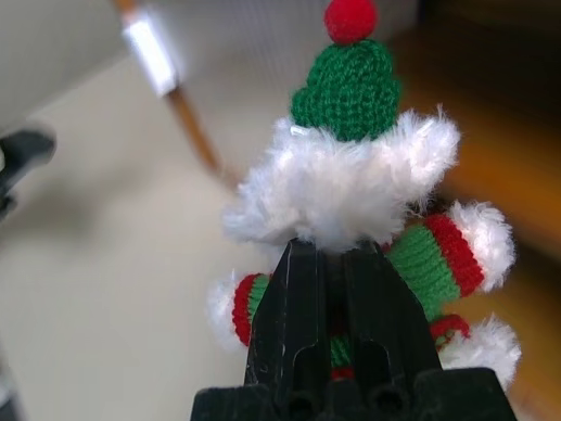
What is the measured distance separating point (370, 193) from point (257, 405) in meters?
0.058

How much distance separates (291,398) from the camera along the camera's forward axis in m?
0.064

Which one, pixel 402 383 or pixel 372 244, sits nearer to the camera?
pixel 402 383

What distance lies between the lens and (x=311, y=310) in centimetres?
8.0

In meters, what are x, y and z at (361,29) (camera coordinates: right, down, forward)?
(0.020, -0.044, 0.103)

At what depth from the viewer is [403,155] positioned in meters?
0.105

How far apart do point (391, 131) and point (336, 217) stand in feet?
0.084

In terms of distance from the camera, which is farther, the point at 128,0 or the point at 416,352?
the point at 128,0

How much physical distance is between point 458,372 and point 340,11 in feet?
0.284

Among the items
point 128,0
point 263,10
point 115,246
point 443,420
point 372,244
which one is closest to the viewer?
point 443,420

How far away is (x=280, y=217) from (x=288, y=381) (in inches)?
1.86

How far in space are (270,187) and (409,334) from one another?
5.1 cm

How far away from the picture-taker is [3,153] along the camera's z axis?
1.145 ft

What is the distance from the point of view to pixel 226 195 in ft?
1.476

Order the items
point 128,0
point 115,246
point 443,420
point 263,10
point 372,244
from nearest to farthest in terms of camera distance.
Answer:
point 443,420, point 372,244, point 263,10, point 128,0, point 115,246

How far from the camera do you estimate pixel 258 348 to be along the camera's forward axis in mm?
76

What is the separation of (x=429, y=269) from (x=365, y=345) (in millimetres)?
42

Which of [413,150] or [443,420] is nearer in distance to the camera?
[443,420]

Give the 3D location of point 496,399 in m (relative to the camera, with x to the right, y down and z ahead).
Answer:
(0.031, 0.028, 0.061)

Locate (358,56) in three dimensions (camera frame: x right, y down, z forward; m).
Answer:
(0.019, -0.037, 0.103)

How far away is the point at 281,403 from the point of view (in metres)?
0.065

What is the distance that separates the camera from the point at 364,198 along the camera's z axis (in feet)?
0.338

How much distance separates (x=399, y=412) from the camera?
0.062 meters
